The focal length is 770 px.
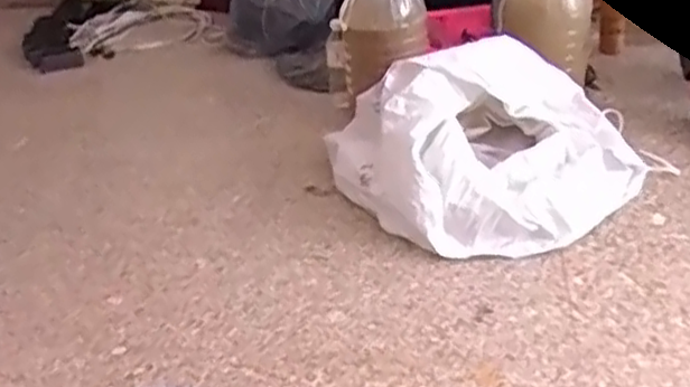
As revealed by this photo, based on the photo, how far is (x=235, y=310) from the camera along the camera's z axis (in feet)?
4.121

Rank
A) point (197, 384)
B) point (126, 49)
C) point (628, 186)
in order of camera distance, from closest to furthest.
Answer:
1. point (197, 384)
2. point (628, 186)
3. point (126, 49)

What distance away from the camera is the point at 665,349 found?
3.795 ft

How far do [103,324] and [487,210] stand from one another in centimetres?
66.8

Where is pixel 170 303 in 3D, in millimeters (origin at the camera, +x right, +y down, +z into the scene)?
(-289, 183, 1276)

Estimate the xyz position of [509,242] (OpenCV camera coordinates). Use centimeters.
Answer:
(29.1, 8.6, 136.3)

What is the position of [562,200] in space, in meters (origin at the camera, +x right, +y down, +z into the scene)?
(0.390, 0.013, 1.377)

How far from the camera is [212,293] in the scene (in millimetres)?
1294

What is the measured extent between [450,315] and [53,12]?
1.469 metres

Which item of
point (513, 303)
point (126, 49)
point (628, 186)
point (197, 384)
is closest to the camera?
point (197, 384)

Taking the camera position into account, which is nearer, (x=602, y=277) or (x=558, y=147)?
(x=602, y=277)

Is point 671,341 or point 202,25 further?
point 202,25

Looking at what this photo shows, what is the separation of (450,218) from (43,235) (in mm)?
724

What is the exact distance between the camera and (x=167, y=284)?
1.309 meters

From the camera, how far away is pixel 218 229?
1.451 meters

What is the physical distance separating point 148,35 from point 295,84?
450mm

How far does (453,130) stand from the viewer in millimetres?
1431

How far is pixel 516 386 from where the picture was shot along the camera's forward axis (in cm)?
111.0

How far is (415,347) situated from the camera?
1.185 metres

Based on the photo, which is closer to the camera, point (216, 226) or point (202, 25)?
point (216, 226)

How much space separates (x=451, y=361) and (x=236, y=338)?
336 mm

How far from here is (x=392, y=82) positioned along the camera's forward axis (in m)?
1.472

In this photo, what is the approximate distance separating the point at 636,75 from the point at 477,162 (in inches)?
33.10
